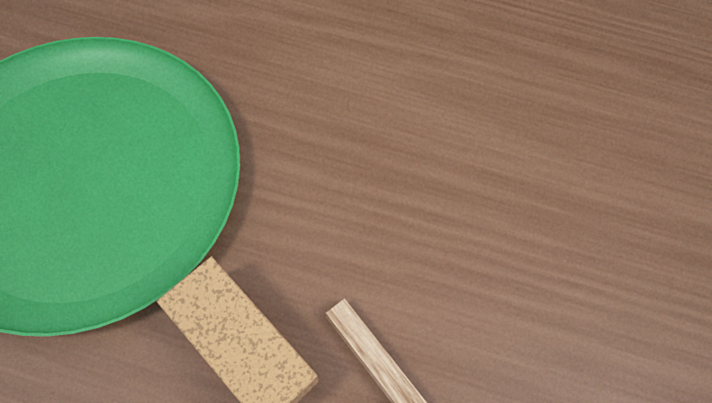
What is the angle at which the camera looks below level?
67°
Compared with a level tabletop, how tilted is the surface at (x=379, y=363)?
0°
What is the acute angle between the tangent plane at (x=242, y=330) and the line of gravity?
90°
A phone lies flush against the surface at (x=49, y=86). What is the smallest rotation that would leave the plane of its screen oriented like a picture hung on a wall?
90°
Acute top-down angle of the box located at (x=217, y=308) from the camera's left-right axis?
46°
